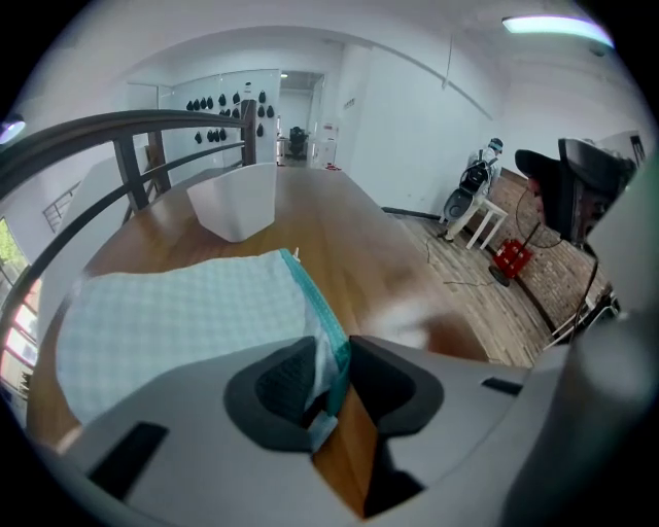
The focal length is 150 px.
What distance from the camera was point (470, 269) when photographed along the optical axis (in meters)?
1.523

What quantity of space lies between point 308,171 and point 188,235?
0.477m

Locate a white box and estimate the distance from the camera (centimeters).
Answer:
[238, 206], 15.7 centimeters

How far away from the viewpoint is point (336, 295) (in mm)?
146

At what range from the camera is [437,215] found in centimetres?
233.4

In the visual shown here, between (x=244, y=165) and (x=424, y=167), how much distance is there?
2.318 meters

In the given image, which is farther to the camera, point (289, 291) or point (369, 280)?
point (369, 280)

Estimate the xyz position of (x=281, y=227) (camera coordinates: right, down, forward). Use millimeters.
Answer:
(-72, -47, 221)

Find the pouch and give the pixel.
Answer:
[175, 319]

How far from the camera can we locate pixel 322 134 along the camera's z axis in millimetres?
2256

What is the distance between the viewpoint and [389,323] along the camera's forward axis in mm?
130

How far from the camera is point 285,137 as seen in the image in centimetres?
461.4

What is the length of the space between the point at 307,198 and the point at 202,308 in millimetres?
283

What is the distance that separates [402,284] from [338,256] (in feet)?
0.271

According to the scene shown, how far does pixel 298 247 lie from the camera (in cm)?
19.2

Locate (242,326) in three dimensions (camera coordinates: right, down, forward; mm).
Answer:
(-69, 53, 107)

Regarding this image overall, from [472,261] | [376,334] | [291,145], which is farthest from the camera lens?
[291,145]

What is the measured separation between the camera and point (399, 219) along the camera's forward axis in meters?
2.161

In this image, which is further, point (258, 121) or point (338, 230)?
point (258, 121)
